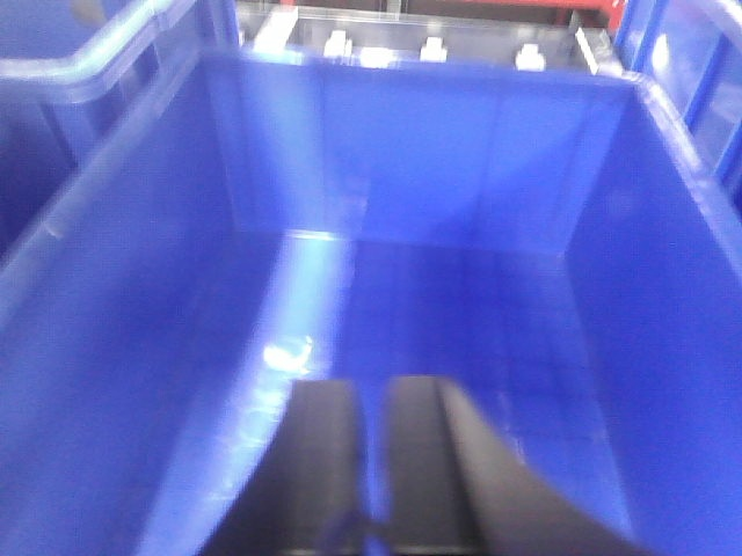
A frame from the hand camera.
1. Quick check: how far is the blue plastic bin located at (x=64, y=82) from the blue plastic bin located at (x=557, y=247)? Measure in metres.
0.404
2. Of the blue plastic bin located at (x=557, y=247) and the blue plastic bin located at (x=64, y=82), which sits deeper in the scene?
blue plastic bin located at (x=557, y=247)
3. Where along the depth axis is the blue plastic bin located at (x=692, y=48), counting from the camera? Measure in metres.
0.586
